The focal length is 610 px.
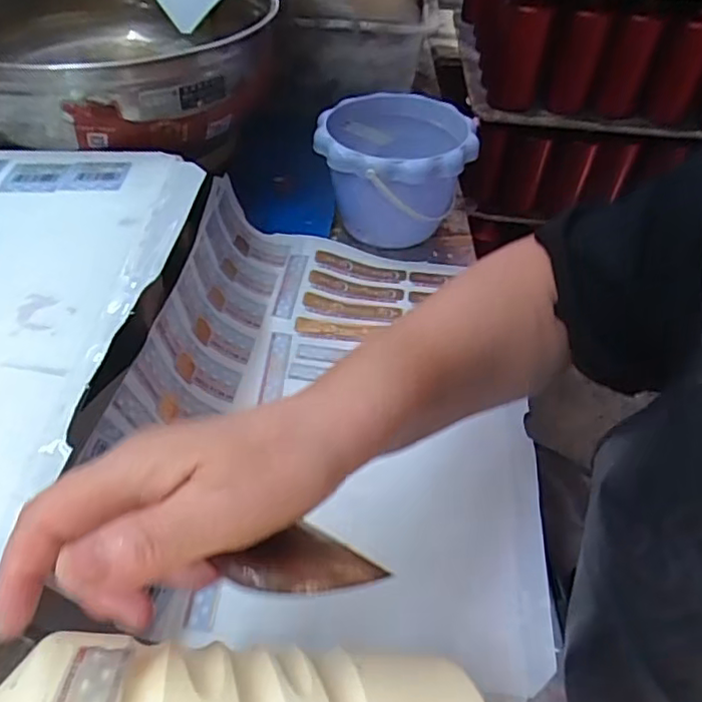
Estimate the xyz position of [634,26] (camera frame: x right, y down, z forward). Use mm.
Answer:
(482, -552, 1043)

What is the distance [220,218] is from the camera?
0.56m

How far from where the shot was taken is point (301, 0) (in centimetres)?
68.4

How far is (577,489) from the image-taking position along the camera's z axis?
0.54 meters

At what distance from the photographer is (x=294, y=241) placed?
61.5 cm

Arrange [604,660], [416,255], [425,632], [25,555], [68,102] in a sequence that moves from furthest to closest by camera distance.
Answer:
[416,255] → [68,102] → [425,632] → [604,660] → [25,555]

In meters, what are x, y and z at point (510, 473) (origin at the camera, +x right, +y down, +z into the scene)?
(0.116, 0.089, 0.446)

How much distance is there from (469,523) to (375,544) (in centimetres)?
6.6

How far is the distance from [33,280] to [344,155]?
0.29 metres

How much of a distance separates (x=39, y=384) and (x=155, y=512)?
15.8 cm

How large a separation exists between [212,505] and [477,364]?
0.521 feet

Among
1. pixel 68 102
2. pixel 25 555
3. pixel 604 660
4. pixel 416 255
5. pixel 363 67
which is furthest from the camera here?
pixel 363 67

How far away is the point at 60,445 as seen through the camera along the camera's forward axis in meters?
0.30

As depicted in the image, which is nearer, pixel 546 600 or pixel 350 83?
pixel 546 600

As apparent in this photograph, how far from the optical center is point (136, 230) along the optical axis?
423 mm

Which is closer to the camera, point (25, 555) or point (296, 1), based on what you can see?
point (25, 555)

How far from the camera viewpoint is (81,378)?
0.33 m

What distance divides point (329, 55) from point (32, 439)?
0.66 m

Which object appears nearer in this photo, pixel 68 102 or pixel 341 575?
pixel 341 575

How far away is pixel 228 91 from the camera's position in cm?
52.3

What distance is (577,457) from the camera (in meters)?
0.57

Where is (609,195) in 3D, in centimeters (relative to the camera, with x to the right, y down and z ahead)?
(52.3, -31.6, 124.3)

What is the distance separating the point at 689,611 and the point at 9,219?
0.46 metres
